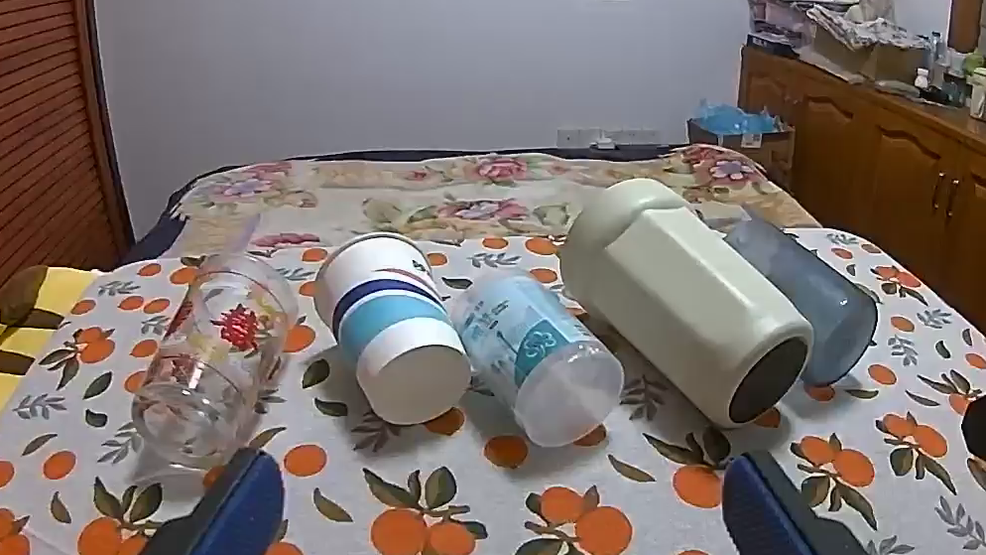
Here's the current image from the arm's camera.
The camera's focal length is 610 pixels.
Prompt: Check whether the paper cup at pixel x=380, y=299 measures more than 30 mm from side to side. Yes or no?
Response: yes

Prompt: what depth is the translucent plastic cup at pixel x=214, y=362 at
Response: I'd estimate 25.1 cm.

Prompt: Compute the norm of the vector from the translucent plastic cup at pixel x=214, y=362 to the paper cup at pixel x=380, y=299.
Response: ~8.5 cm

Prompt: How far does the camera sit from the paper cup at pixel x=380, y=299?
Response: Close to 28.8 cm.

